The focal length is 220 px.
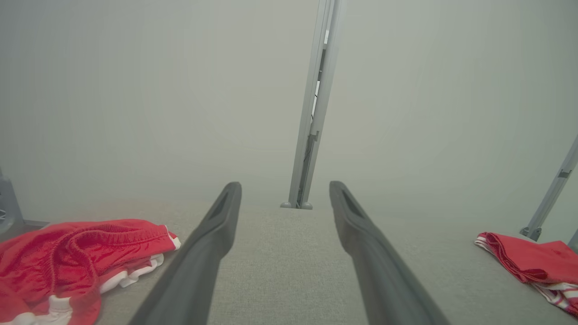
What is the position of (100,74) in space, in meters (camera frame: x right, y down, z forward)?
(-0.533, -0.277, 0.599)

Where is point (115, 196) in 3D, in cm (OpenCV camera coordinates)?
(-58.5, 8.0, 72.7)

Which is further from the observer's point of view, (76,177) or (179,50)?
(76,177)

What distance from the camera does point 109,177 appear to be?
70.3 centimetres

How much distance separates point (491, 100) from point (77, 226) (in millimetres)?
1068

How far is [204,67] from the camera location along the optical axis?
0.618 metres

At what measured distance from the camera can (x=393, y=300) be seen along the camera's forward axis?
0.182ft

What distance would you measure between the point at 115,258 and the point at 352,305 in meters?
0.282

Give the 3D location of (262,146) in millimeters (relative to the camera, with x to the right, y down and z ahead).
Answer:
(-87, -85, 708)

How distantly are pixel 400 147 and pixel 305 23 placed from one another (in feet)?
1.588

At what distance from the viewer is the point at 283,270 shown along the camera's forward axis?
0.303m

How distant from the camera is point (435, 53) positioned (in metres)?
0.647

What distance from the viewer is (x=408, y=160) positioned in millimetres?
764

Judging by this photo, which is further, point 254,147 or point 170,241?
point 254,147

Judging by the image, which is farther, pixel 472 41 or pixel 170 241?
pixel 472 41

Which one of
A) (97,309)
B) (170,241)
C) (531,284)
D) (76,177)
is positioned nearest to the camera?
(97,309)

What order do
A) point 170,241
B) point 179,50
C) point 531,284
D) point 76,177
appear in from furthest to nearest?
point 76,177, point 179,50, point 531,284, point 170,241

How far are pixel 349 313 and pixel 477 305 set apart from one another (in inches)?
7.30

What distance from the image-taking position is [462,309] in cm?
27.5

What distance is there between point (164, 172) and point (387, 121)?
0.738m

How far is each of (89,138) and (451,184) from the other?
1225mm

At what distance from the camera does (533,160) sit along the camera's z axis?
0.778 m

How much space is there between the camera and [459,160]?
768 millimetres
